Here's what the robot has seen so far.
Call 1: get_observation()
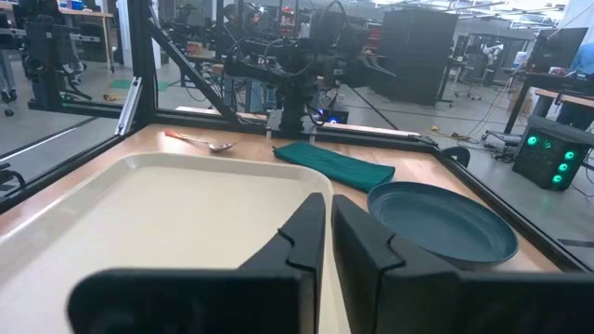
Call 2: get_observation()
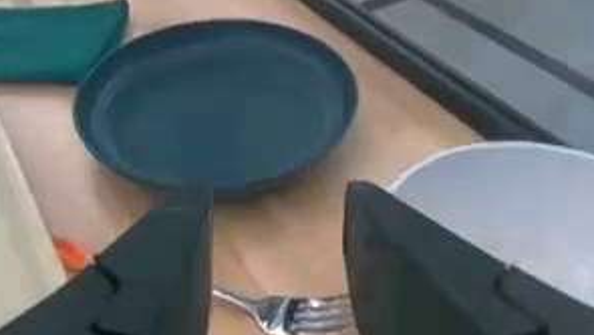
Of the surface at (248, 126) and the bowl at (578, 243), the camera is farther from the surface at (248, 126).
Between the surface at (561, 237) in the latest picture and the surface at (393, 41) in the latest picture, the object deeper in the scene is the surface at (393, 41) in the latest picture.
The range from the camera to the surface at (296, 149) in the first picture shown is 0.677 m.
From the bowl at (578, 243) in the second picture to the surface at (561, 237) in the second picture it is 0.009 m.
